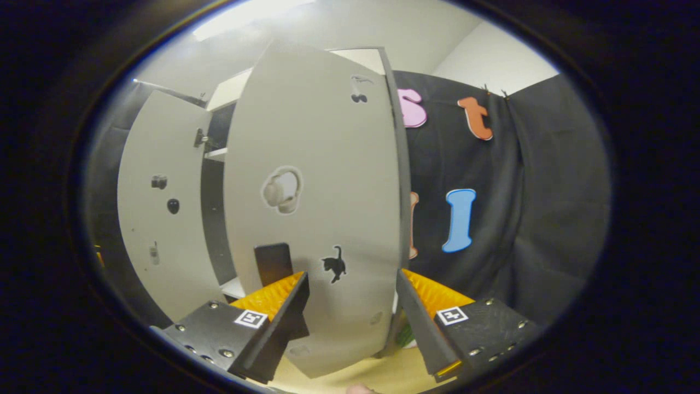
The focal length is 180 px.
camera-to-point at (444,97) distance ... 60 cm
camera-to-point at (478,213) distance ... 63 cm
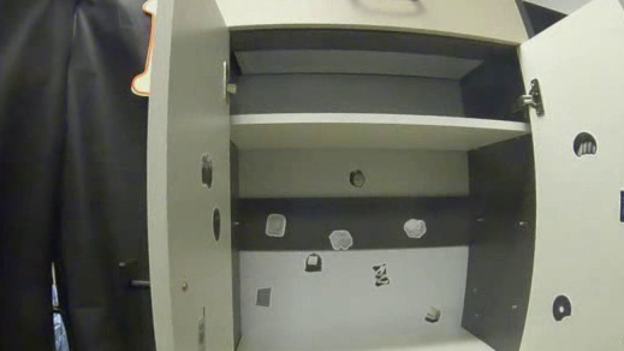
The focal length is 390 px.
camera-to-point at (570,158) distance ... 44 cm
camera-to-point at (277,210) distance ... 76 cm
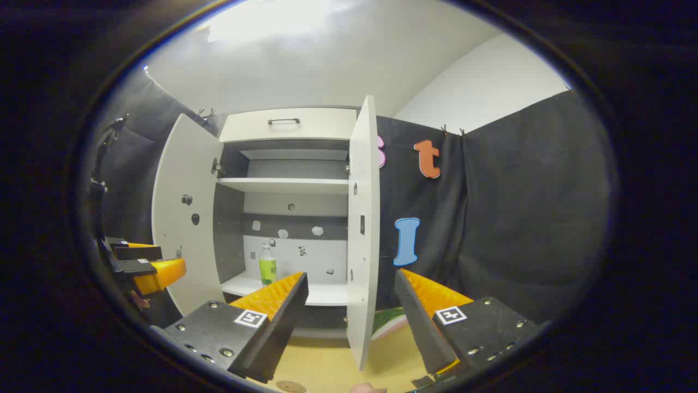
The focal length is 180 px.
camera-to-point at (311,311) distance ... 69 cm
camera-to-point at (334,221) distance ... 78 cm
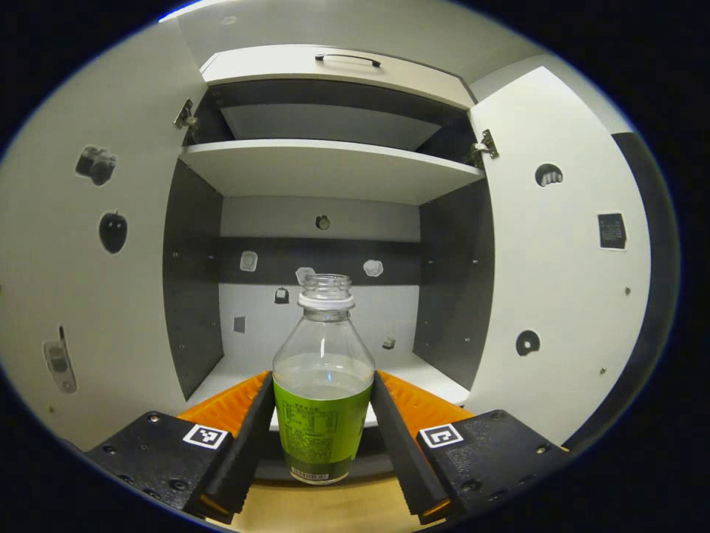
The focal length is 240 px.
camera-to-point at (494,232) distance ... 32 cm
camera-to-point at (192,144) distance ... 24 cm
